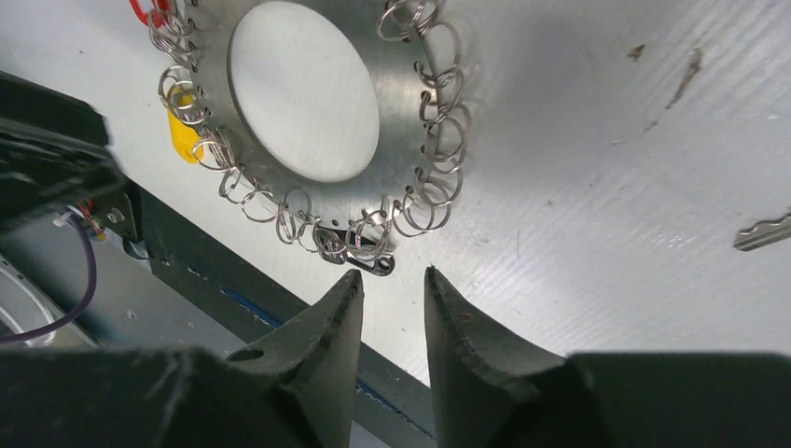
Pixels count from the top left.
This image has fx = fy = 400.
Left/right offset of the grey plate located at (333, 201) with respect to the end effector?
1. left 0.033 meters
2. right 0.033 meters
1.
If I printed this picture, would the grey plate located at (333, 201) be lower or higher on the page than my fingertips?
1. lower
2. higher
2.
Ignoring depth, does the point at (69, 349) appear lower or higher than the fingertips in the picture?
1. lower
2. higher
1.
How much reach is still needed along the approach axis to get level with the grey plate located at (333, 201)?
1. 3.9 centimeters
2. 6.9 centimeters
2.
